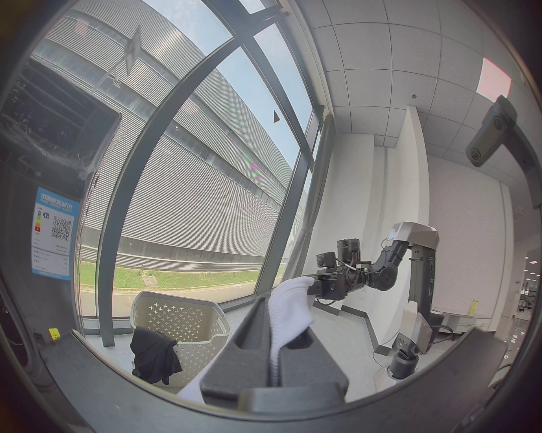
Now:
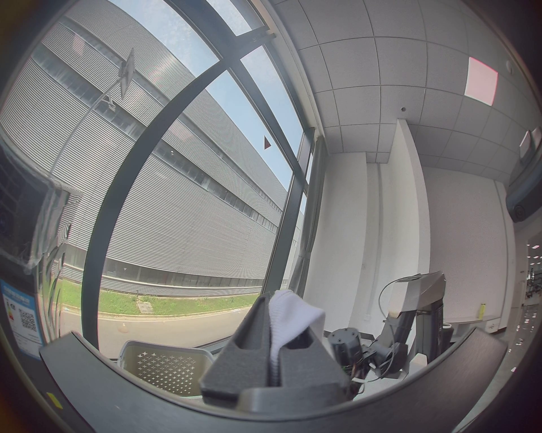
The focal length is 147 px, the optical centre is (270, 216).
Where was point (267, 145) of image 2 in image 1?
[276, 119]
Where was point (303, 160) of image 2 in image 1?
[311, 137]
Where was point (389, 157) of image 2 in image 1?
[397, 142]
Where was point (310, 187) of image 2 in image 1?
[316, 165]
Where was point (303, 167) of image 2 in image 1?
[310, 144]
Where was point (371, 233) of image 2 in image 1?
[373, 214]
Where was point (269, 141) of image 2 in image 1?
[279, 116]
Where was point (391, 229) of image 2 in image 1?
[392, 212]
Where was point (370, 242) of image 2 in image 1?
[370, 223]
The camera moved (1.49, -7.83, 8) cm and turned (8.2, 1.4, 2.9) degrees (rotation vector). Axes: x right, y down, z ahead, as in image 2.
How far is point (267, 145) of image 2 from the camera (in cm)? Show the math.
Same point in image 1: (276, 119)
Lens distortion: too large to triangulate
Depth by eye ≈ 133.3 cm
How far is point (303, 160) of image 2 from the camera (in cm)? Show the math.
Same point in image 1: (311, 137)
Lens distortion: too large to triangulate
Depth by eye ≈ 197.6 cm
